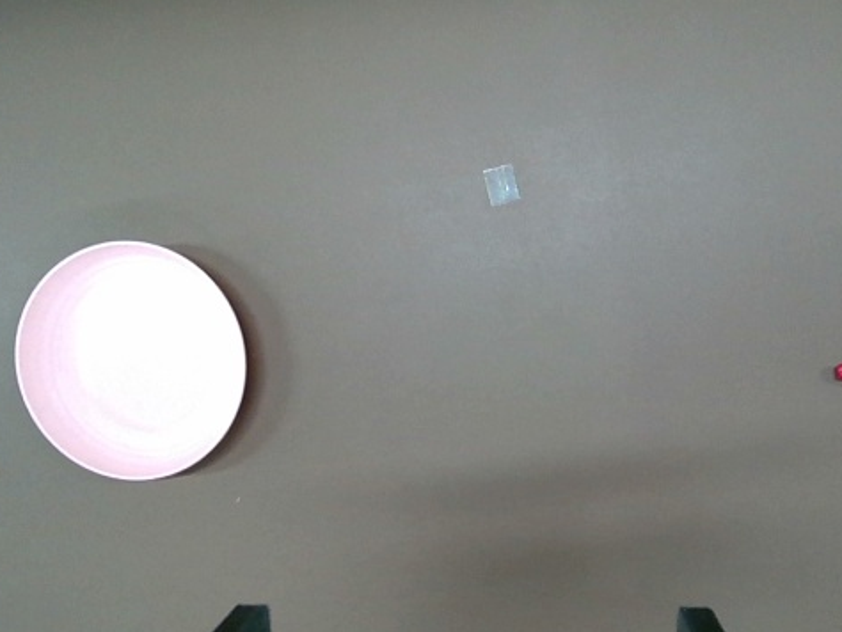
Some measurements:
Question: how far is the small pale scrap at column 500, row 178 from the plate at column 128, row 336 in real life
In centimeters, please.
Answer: Approximately 33.9 cm.

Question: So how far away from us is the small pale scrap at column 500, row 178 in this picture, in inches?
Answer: Approximately 21.7 in.

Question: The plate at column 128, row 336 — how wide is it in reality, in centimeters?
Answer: Approximately 19.7 cm.

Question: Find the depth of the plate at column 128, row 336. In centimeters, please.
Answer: Approximately 57.7 cm.

